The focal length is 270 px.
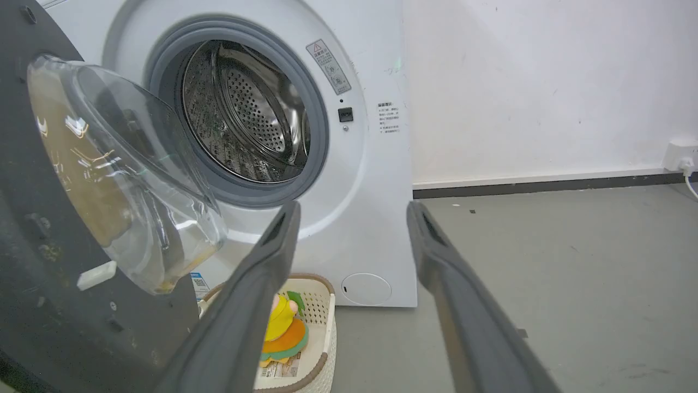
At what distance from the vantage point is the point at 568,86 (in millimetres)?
786

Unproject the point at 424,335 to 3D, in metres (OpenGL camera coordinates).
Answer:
(0.168, -0.310, -0.587)

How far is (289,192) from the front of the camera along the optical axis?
0.521 m

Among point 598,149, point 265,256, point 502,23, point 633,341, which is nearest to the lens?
point 265,256

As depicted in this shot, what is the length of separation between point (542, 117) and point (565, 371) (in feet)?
2.345

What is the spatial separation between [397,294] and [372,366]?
154mm

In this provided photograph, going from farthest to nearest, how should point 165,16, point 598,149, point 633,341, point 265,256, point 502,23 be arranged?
point 598,149 > point 502,23 > point 633,341 > point 165,16 > point 265,256

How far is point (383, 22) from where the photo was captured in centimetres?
34.0

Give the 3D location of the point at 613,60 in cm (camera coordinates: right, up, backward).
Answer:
(77.0, 39.2, -73.4)

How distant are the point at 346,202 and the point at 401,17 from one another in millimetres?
298

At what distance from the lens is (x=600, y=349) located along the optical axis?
49.7cm

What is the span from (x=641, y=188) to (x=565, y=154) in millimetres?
306

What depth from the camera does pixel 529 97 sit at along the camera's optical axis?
0.816m

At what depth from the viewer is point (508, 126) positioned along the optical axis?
2.841ft

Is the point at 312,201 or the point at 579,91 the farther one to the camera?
the point at 579,91

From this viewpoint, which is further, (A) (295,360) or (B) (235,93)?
(B) (235,93)

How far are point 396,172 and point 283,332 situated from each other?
40.4 cm

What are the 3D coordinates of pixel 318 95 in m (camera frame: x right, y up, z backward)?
(-0.048, 0.157, -0.421)

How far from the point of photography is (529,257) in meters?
0.724

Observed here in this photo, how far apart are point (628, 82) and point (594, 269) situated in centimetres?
57.9

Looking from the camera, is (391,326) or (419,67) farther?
(419,67)

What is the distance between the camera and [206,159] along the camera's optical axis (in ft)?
1.912

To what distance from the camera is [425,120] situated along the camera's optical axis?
899 mm
